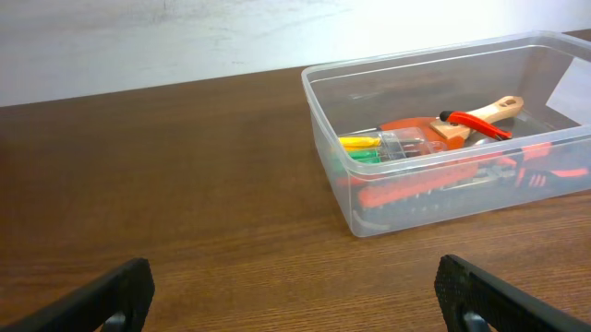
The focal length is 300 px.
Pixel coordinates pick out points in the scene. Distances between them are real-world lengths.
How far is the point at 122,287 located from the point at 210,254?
213 mm

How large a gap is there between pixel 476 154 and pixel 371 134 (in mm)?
162

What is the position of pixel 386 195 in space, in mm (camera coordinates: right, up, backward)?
(70, -23, -233)

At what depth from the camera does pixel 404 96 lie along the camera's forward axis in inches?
14.86

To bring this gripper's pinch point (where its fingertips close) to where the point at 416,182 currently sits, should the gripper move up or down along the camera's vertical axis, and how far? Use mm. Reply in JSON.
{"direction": "up", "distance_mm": 22}

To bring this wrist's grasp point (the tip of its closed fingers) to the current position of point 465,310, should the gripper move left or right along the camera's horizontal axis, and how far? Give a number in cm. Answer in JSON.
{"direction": "right", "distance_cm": 4.7}

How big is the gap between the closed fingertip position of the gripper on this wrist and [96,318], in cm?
5.3

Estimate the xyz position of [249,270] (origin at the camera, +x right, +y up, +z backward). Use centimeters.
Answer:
(-4.2, -9.2, -26.6)

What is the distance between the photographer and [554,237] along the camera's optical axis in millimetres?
263

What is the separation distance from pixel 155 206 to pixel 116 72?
0.380 metres

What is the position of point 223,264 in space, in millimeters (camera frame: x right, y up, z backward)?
(-67, -89, -273)

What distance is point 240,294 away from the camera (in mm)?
249

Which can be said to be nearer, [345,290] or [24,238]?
[345,290]

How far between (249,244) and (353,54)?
0.469 metres

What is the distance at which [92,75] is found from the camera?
57.6 cm

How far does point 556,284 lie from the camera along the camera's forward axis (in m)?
0.232

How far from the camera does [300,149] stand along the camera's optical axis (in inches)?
15.48

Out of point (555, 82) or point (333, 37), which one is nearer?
point (555, 82)

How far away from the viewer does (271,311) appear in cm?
23.7

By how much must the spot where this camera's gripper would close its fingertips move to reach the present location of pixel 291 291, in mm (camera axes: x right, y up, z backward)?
(-4, -70, -152)

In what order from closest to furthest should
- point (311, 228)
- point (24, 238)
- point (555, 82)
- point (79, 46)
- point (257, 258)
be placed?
point (257, 258)
point (311, 228)
point (24, 238)
point (555, 82)
point (79, 46)

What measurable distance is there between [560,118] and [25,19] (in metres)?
0.818

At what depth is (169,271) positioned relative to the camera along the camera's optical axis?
0.273 m

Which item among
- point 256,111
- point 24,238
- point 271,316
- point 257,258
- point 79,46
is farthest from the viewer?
point 79,46

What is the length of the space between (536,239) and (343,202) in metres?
0.172

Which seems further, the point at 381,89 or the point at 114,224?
the point at 381,89

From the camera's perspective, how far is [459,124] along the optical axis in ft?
1.198
